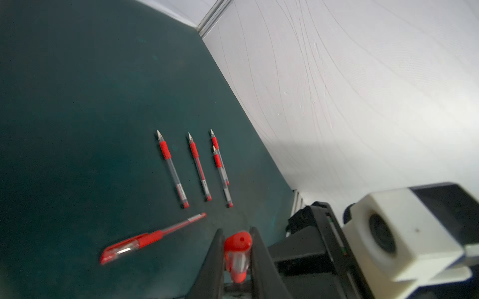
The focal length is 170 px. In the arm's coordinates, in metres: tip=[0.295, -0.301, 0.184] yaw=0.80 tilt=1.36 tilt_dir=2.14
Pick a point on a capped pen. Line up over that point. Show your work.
Capped pen: pixel (153, 236)
Spot straight below the gripper: (117, 278)
Gap right in the image ≈ 0.022 m
Gap up in the image ≈ 0.044 m
Image right, in the arm's axes = (cos(yaw), sin(yaw)) = (cos(0.80), sin(0.80)) = (0.697, 0.717)
Image up, in the arm's axes = (-sin(yaw), cos(yaw)) = (-0.717, 0.697)
Move = gap right × image right + gap up × image up = 0.022 × (0.697, 0.717) + 0.044 × (-0.717, 0.697) = (-0.016, 0.046) m
Target = tip + move = (0.295, -0.301) + (-0.016, 0.046) = (0.279, -0.255) m
Distance to move = √((-0.016)² + 0.046²) = 0.049 m
Already lined up (within 0.02 m)? 0.049 ≥ 0.02, so no
